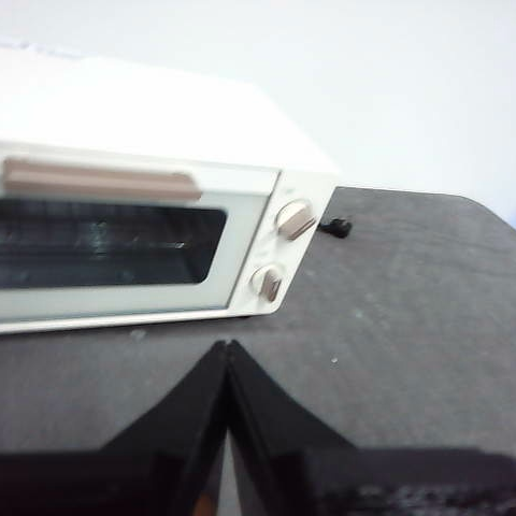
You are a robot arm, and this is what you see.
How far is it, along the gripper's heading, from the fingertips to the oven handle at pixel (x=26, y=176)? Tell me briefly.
Something like 20.5 cm.

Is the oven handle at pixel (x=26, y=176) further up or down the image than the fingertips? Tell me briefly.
In the image, the oven handle at pixel (x=26, y=176) appears further up.

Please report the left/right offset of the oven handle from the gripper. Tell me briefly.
Maybe 12.8 cm to the left.

